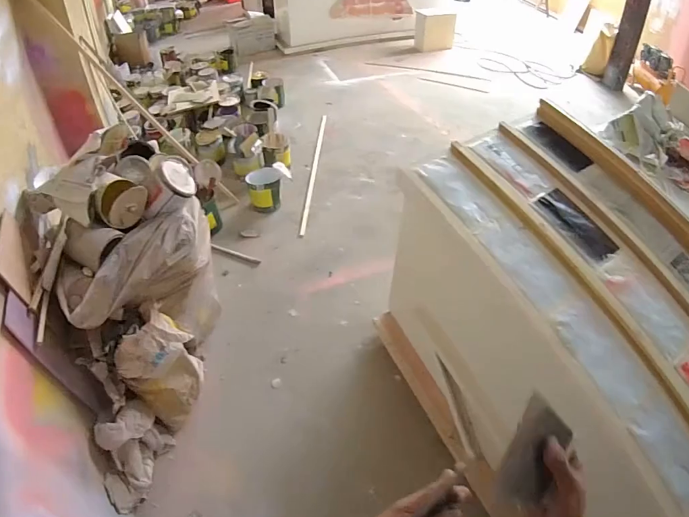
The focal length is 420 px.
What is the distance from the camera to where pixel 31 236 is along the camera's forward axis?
3.922ft

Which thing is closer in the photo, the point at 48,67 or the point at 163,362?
the point at 163,362

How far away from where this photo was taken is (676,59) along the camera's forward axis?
10.703 feet

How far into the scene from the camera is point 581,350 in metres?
0.775

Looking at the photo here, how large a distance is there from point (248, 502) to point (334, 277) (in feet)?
3.625

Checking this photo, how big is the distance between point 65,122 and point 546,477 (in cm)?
251.1

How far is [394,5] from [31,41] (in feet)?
11.419

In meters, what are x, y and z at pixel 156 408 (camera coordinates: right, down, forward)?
(-0.710, 0.569, 1.381)

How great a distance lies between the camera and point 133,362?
4.130 ft

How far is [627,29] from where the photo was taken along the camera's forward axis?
3.071 meters

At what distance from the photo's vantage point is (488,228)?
39.61 inches

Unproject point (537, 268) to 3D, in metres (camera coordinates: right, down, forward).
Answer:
(0.460, 0.025, 0.912)

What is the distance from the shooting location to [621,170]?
102.2cm

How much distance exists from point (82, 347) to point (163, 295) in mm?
344

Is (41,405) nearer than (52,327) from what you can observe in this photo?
Yes

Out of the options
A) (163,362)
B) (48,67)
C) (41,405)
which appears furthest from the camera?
(48,67)

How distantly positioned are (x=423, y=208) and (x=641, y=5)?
399.2 centimetres

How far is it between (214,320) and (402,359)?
2.693 ft

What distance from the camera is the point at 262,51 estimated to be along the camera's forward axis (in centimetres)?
368.2

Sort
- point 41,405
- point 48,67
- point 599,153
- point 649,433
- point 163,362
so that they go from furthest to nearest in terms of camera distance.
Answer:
point 48,67, point 163,362, point 599,153, point 41,405, point 649,433

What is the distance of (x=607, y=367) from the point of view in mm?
734

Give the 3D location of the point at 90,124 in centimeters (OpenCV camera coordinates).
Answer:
(-139.0, -73.2, 187.2)
